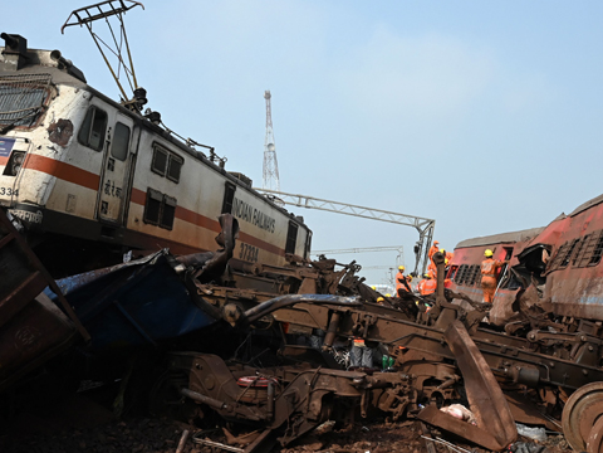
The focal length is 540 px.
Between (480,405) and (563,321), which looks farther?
(563,321)

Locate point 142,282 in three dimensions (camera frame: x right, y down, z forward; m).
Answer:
(-1.48, 0.52, 5.02)

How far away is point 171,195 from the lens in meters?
9.57

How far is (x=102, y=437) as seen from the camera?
4611 mm

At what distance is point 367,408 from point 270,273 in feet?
15.3

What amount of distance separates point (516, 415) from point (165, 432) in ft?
13.5

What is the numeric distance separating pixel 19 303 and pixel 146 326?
1659 millimetres

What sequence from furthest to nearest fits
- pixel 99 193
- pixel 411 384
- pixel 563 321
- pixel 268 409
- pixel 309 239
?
pixel 309 239
pixel 563 321
pixel 99 193
pixel 411 384
pixel 268 409

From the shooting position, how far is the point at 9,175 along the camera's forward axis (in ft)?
21.9

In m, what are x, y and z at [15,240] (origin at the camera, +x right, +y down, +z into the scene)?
(-2.01, 0.10, 3.80)

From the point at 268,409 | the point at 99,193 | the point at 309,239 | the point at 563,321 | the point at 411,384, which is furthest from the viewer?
the point at 309,239

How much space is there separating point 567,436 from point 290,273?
4.59 m

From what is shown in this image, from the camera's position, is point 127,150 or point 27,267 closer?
point 27,267

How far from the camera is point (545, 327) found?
8.61 meters

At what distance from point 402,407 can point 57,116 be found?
556cm

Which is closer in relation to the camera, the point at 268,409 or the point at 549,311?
the point at 268,409

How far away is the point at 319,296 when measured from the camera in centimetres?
633

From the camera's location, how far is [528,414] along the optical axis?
6613 millimetres

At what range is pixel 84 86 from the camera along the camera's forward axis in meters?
7.37

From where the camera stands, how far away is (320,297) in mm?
6242

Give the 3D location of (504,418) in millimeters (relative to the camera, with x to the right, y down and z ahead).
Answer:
(1947, 1840, 5203)

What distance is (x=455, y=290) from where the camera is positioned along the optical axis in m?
20.5

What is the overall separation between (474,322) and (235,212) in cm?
668
